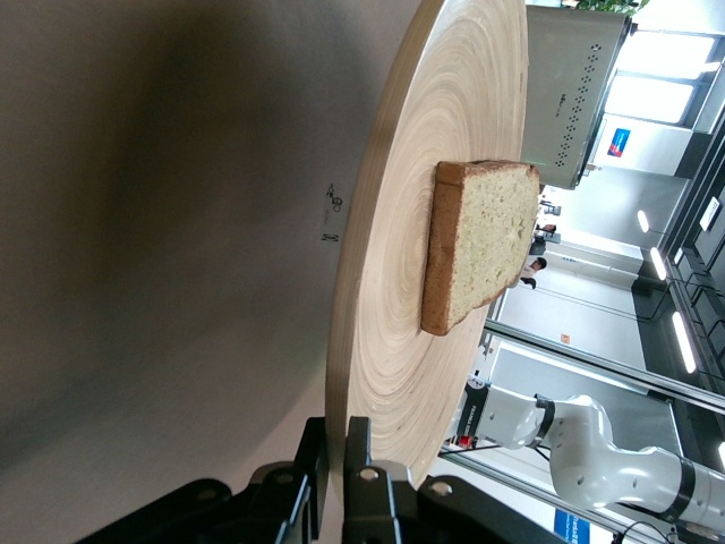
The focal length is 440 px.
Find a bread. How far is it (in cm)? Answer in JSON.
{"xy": [484, 201], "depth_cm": 24.0}
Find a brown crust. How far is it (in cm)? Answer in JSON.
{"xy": [451, 175], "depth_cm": 21.7}
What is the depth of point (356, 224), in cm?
13.3
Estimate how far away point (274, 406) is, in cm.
33.6
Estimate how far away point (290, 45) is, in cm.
22.9
